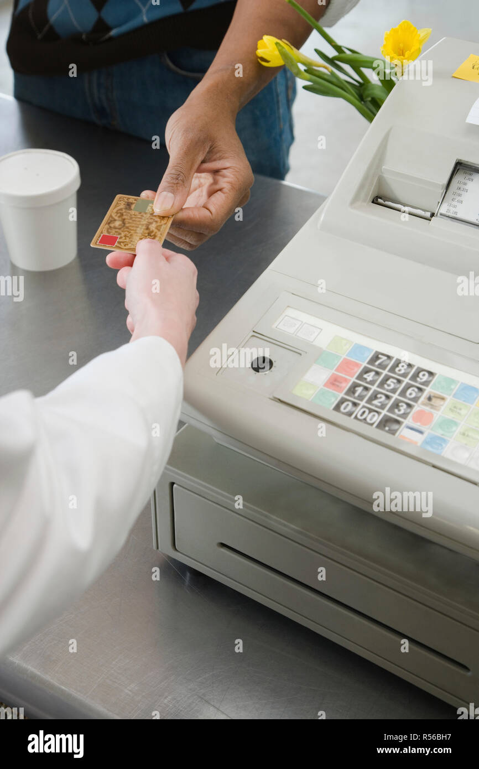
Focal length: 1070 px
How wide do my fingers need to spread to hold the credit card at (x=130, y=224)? Roughly 7.8 cm.
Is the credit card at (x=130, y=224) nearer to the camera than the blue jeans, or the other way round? The credit card.
